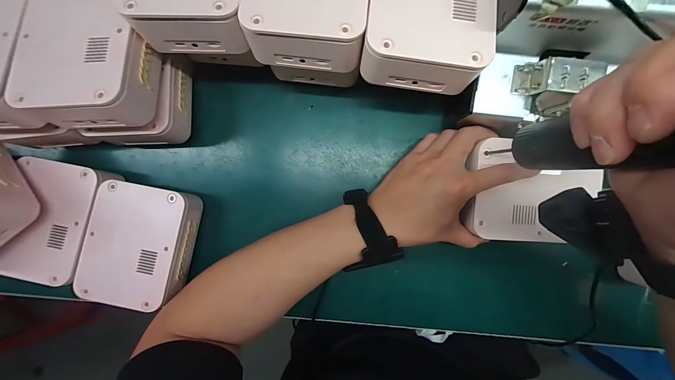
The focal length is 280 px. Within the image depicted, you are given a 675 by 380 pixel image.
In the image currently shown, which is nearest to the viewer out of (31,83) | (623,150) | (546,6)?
(623,150)

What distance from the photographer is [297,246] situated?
0.885 ft

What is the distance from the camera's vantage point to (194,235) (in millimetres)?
334

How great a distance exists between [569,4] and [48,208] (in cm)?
48.1

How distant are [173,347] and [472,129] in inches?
13.38

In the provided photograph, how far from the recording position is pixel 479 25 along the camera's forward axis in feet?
0.712

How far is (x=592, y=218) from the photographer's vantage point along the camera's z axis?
0.184 metres

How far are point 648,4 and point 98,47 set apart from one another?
396 mm

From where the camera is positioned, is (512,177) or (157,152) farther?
(157,152)

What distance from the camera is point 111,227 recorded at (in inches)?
12.07

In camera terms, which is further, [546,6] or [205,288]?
[205,288]

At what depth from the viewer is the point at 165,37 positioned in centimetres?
24.2

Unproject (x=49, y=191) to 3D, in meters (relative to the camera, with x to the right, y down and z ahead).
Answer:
(-0.300, 0.002, 0.295)

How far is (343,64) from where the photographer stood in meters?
0.244

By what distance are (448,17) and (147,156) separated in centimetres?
35.8

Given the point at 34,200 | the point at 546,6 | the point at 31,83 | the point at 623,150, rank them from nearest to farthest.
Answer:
1. the point at 623,150
2. the point at 546,6
3. the point at 31,83
4. the point at 34,200

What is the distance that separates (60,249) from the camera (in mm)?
293

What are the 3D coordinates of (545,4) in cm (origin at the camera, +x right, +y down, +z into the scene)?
(13.4, -12.0, 18.3)

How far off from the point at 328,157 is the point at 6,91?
0.281m

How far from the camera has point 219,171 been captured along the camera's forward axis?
34.3cm

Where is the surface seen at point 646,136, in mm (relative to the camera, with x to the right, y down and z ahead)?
(120, -21, 111)

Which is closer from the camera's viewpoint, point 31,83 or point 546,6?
point 546,6

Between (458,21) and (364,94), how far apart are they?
12.8cm
